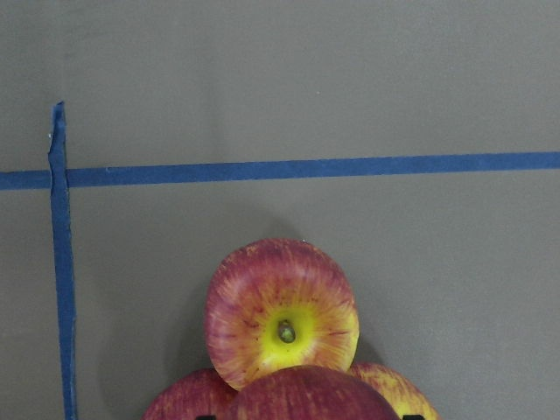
front-most of the yellow dimple at x=282, y=315, the surface at x=109, y=20: The yellow dimple at x=282, y=315
the held apple at x=311, y=393 distance from lens: 123 millimetres
the surface at x=41, y=240 z-depth: 209 millimetres
the held apple at x=311, y=393 to the surface at x=500, y=40 straight line: 210 millimetres
